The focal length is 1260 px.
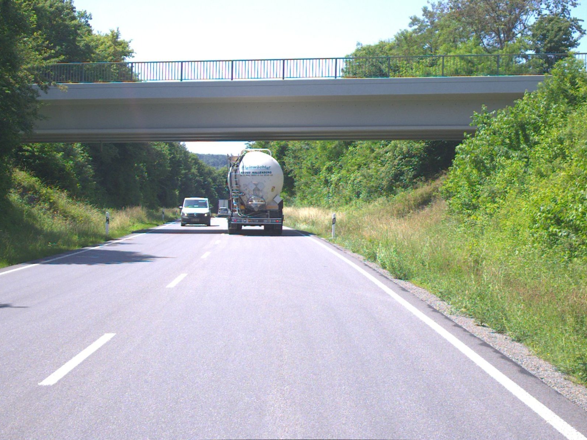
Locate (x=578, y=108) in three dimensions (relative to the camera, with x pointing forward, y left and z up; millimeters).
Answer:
(48088, -10928, 4247)

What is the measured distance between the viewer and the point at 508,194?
4343 centimetres

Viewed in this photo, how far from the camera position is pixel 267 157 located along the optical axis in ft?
182

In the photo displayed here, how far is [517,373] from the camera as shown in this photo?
36.3 feet

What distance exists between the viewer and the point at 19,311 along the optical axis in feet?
56.9

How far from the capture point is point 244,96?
2398 inches

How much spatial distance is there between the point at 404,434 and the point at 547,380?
2.83 metres

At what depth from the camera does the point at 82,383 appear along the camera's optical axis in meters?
10.4

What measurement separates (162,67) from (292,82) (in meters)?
6.69

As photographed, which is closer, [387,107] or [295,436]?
[295,436]

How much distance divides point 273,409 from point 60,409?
1544 mm

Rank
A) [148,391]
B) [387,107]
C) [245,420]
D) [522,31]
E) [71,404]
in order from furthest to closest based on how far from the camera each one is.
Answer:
1. [522,31]
2. [387,107]
3. [148,391]
4. [71,404]
5. [245,420]

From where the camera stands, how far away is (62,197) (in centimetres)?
7276

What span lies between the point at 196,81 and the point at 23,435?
175 ft

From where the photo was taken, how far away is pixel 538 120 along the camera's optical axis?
1773 inches

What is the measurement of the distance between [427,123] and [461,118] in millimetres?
1586

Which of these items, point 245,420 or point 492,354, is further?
point 492,354

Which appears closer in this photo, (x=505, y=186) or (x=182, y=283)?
(x=182, y=283)

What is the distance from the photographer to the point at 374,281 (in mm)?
23462

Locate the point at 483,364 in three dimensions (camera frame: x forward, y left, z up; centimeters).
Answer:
(1169, -177, -133)

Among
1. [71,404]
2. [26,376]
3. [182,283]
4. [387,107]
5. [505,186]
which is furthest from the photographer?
[387,107]

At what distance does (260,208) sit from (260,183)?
10.1 ft

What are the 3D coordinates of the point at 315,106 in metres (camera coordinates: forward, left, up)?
(60.85, -1.07, 5.45)
